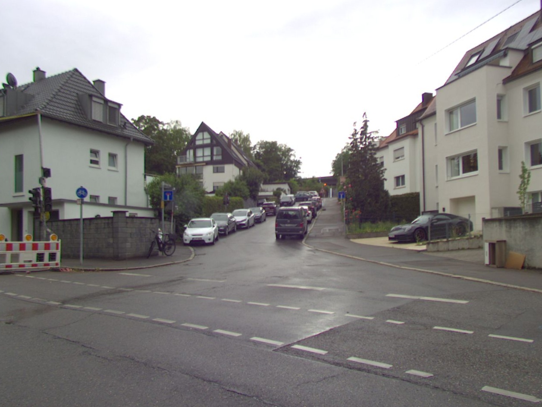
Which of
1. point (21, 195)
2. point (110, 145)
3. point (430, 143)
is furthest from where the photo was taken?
point (430, 143)

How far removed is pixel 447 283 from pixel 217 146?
6173 centimetres

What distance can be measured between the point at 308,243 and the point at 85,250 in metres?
12.5

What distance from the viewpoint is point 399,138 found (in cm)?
4804

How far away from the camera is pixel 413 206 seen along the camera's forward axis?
34.5 meters

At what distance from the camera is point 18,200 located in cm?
2502

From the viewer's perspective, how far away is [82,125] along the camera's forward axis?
26.2m

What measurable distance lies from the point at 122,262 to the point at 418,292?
12086 mm

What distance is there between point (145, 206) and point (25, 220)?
9000 mm

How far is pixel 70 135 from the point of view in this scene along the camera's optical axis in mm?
26035

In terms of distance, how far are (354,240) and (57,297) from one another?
18806 millimetres

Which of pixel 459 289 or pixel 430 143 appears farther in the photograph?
pixel 430 143

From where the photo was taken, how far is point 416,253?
57.1 ft

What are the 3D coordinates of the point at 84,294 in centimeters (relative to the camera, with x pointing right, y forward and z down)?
(-438, 997, 207)

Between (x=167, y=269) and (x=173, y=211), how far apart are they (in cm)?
1000

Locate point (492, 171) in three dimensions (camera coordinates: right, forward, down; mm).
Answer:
(12794, 25077, -1775)

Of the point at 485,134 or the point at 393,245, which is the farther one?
the point at 485,134

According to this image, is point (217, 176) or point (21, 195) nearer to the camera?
point (21, 195)

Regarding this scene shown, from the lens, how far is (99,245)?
1776 cm

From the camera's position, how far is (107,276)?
13.4m

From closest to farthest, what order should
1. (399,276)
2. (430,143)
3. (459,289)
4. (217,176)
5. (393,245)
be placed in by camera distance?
1. (459,289)
2. (399,276)
3. (393,245)
4. (430,143)
5. (217,176)

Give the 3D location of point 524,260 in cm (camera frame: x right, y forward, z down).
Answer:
(744, 1264, 161)

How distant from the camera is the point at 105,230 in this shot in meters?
17.7
